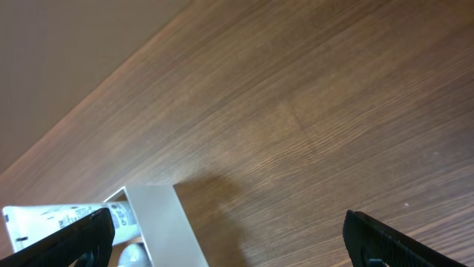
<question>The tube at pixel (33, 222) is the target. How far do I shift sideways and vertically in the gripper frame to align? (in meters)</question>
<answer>0.201 meters left / 0.108 meters down</answer>
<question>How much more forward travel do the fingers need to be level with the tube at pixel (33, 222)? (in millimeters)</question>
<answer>106 millimeters</answer>
